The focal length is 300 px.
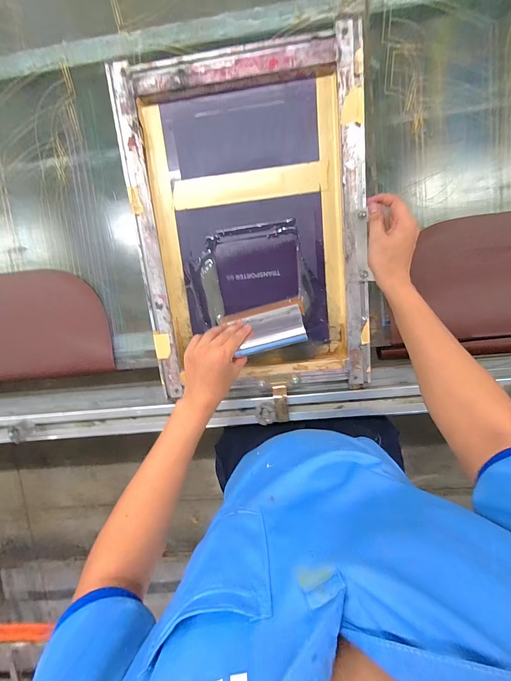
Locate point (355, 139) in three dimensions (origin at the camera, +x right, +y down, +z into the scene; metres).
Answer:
(0.157, -0.315, 0.462)

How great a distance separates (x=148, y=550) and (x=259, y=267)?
1.477 feet

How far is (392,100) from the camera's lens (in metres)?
0.509

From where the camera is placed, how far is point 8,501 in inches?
58.05

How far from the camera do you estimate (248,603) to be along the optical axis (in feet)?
0.680

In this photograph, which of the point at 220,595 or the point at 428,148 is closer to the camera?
the point at 220,595

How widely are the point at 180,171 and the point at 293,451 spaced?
1.619ft

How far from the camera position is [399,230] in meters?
0.419

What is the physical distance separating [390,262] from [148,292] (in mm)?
410

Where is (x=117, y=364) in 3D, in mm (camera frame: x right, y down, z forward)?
(-284, 50, 610)

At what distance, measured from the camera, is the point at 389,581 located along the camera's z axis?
0.193m

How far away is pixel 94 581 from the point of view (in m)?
0.310

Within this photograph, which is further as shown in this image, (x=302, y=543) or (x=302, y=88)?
(x=302, y=88)

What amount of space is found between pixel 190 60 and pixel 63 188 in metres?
0.324

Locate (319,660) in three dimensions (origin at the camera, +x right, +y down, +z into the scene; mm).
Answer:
(34, 169, 156)

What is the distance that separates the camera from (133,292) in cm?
59.1

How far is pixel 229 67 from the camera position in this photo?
44.9 centimetres

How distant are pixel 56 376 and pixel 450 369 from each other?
82.3 centimetres

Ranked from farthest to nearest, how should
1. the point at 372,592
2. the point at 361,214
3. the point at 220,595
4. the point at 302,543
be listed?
the point at 361,214 → the point at 302,543 → the point at 220,595 → the point at 372,592

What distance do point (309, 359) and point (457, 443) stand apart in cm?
27.4

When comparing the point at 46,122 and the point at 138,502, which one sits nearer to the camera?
the point at 138,502

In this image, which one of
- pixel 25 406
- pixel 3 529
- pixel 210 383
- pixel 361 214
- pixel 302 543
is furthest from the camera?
pixel 3 529

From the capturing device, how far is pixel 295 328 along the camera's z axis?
0.474 m
